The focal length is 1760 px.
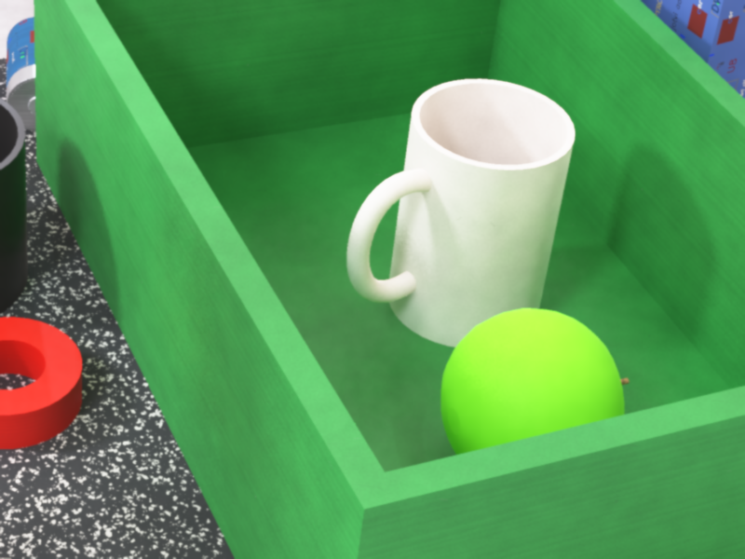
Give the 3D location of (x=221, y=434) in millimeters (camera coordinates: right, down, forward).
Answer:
(-58, 59, 674)

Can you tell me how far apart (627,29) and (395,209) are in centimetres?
14.7

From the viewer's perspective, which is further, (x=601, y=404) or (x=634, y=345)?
(x=634, y=345)

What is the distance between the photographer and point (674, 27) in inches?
33.23

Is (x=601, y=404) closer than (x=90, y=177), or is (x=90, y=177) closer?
(x=601, y=404)

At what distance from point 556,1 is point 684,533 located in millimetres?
337

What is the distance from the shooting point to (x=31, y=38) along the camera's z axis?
91.4 cm

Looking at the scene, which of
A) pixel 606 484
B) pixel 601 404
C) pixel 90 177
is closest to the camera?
pixel 606 484

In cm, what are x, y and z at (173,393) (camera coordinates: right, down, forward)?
(-8.2, 4.7, 72.6)

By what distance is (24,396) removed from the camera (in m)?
0.720

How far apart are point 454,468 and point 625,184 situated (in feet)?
1.034

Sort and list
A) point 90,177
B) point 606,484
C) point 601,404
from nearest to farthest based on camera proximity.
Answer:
point 606,484
point 601,404
point 90,177

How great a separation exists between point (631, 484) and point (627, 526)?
0.022m

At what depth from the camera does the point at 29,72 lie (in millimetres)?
889

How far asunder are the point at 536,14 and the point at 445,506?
0.397m

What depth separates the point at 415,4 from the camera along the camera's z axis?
35.73 inches

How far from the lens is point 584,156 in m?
0.878

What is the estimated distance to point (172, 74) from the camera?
2.858ft

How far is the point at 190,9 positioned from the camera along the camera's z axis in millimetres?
853

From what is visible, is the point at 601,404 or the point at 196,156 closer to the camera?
the point at 601,404

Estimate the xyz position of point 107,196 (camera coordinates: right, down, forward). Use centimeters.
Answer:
(-11.6, -3.6, 76.8)

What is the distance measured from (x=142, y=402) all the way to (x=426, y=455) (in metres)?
0.124

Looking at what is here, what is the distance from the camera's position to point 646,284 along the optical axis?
84.5 centimetres
